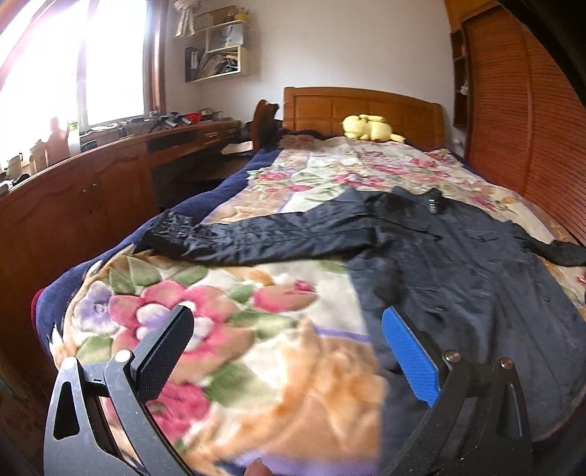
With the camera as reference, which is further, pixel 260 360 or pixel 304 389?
pixel 260 360

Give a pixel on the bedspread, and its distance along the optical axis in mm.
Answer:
(220, 322), 239 mm

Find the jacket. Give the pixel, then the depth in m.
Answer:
[458, 264], 0.305 m

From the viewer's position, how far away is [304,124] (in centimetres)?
168.4

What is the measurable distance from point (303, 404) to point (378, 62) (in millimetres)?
2230

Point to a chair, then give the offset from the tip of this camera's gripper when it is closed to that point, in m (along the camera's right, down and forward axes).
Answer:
(266, 125), offset (-0.136, -0.795, 1.138)

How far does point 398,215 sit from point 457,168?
1141mm

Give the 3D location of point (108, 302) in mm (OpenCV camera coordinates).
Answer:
(-240, 76, 225)

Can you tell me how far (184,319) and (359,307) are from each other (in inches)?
8.29

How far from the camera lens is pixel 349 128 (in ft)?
4.765

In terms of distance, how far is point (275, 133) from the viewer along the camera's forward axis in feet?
4.894

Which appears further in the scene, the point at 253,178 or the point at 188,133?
the point at 188,133

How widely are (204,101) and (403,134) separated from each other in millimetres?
1857

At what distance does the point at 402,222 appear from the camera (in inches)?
17.15

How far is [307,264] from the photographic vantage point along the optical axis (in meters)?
0.348

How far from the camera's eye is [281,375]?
0.586 ft

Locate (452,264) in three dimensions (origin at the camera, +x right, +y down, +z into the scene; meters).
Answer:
(0.278, 0.030, 0.307)

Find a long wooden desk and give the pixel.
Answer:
[92,183]

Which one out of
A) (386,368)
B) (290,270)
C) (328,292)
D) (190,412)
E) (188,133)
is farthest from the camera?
(188,133)

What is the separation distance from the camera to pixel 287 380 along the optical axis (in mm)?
172

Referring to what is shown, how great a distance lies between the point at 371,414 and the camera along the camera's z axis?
131 millimetres
